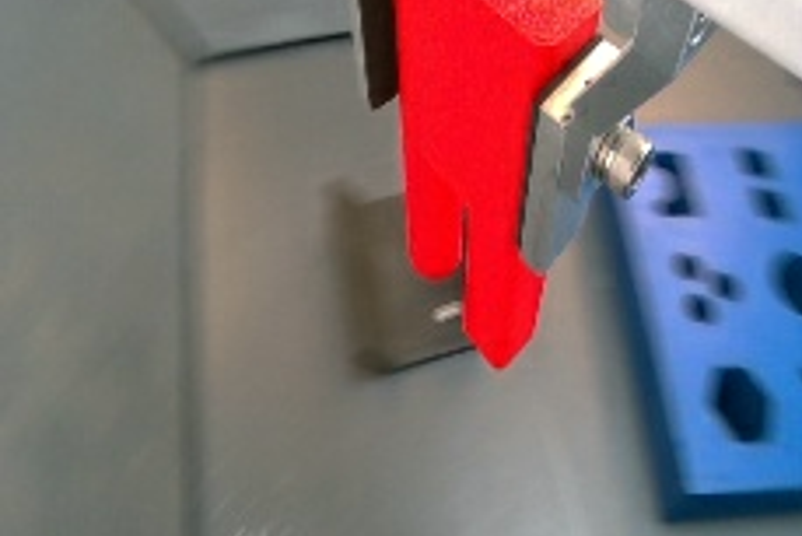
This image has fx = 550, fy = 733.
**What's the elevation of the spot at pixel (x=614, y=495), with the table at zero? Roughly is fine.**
0 in

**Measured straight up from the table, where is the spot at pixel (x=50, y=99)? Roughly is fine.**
3 in

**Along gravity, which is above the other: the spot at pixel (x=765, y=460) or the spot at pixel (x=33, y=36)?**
the spot at pixel (x=33, y=36)

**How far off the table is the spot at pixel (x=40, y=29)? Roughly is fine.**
4 in

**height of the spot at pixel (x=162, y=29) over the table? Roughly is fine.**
1 in

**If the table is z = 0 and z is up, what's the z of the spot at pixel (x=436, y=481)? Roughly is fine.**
0 in

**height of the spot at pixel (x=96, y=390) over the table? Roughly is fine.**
2 in

